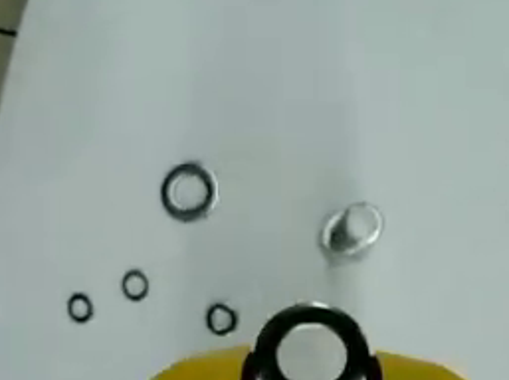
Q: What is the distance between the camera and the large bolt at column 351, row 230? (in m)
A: It's roughly 0.217 meters from the lens.
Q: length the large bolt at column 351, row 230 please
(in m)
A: It comes to about 0.038 meters.
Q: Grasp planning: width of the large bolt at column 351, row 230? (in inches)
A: 1.0 inches wide.
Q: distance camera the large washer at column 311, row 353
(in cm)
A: It's about 22.1 centimeters away.
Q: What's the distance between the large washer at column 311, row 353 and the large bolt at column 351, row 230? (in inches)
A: I'd say 2.9 inches.
